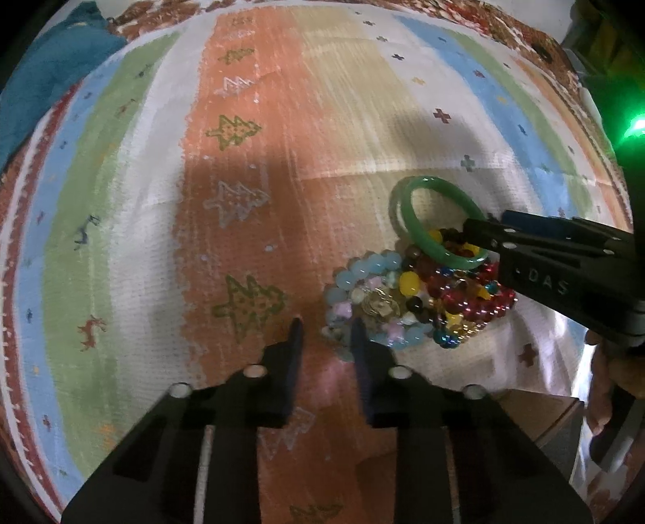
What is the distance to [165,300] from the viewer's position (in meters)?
0.125

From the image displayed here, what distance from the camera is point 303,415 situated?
11.7cm

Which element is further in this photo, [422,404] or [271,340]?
[271,340]

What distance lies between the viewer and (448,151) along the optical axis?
0.582 ft

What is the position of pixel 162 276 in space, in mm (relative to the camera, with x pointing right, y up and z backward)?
(-101, -7, -128)

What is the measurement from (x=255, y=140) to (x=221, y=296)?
4.49 inches

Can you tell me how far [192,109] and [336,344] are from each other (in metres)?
0.222

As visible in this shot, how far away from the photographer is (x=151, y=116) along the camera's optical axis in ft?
0.525

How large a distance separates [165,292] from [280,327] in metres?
0.074

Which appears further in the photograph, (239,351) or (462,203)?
(462,203)

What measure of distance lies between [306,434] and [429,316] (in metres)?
0.097

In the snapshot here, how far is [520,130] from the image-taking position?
0.206m

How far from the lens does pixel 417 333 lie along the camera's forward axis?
5.44 inches

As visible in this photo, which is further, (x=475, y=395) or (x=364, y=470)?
(x=364, y=470)

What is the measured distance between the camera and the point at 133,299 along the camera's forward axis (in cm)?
12.3

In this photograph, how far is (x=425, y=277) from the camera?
13.3cm

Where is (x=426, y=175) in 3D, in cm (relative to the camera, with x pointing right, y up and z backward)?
(7.4, 6.8, -16.7)

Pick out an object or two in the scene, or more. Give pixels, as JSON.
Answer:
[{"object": "pale blue bracelet", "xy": [362, 273]}, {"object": "green light", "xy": [635, 125]}, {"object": "green bangle", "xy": [437, 223]}]
